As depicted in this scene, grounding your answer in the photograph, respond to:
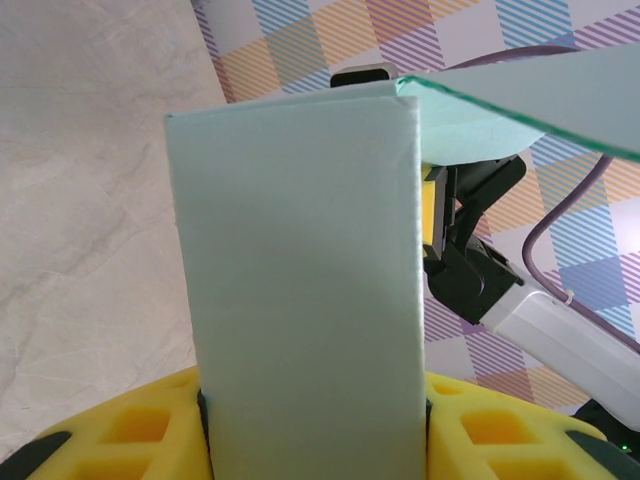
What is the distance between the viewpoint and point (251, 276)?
0.067 m

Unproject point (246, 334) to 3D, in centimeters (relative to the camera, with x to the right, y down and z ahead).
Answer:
(-1.2, 1.6, 6.8)

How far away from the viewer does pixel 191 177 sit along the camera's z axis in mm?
65

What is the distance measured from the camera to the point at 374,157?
0.204ft

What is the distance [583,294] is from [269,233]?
29.73 inches

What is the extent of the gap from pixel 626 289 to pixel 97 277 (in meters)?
0.762

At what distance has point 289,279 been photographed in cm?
6.6

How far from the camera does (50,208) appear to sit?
29.5 cm

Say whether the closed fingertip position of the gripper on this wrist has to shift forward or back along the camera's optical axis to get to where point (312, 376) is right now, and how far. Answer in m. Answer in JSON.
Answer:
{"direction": "back", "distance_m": 0.024}

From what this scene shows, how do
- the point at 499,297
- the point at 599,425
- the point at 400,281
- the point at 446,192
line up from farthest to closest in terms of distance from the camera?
the point at 599,425
the point at 499,297
the point at 446,192
the point at 400,281

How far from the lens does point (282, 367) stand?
0.226 ft

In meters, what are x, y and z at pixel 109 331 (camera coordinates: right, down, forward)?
(-0.165, 0.073, 0.315)

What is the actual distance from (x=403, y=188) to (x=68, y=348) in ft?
0.985

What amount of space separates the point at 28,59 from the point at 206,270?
0.357 metres

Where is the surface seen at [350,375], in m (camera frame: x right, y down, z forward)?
(0.006, 0.023, 0.068)

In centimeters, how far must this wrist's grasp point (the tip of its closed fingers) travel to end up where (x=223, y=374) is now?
3.1

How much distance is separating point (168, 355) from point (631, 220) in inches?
27.30

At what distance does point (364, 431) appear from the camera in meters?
0.069

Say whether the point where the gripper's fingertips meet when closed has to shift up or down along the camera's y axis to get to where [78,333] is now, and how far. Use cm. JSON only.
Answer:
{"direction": "down", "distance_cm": 3.3}

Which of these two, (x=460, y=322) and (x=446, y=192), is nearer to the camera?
(x=446, y=192)

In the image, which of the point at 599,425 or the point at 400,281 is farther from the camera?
the point at 599,425

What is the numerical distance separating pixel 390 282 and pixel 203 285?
0.104ft

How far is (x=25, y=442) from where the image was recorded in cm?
23.7

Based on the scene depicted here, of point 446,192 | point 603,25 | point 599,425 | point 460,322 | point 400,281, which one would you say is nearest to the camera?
point 400,281

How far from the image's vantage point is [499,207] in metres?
0.650

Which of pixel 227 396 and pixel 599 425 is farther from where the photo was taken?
pixel 599 425

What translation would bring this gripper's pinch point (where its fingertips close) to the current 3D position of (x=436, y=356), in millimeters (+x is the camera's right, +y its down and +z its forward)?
(232, 184, 652)
